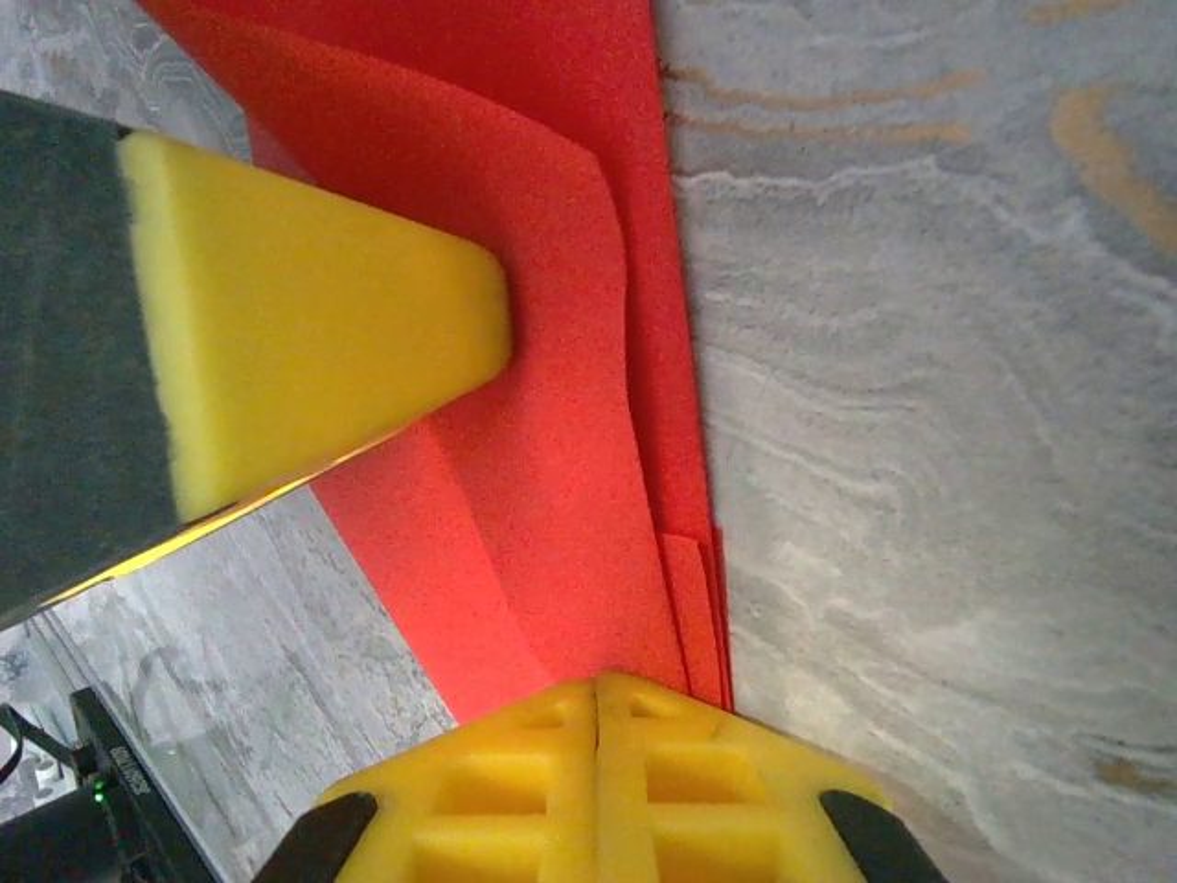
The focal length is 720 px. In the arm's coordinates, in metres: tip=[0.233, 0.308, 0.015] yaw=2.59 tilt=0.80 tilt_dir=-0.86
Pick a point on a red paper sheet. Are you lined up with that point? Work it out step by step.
Red paper sheet: at (504, 470)
Spot straight below the gripper: (608, 708)
Error right in the image: about -0.016 m
Error up in the image: about 0.030 m
Image right, in the arm's axes = (cos(yaw), sin(yaw)) = (cos(2.59), sin(2.59)) = (-0.852, 0.524)
Image up, in the arm's axes = (-sin(yaw), cos(yaw)) = (-0.524, -0.852)
Move = error right * image right + error up * image up = -0.016 * (-0.852, 0.524) + 0.030 * (-0.524, -0.852) = (-0.002, -0.034) m
Target = tip + move = (0.233, 0.308) + (-0.002, -0.034) = (0.231, 0.274) m
Length of the move = sqrt((-0.002)^2 + (-0.034)^2) = 0.034 m
Lined up (within 0.02 m)? 0.034 >= 0.02, so no
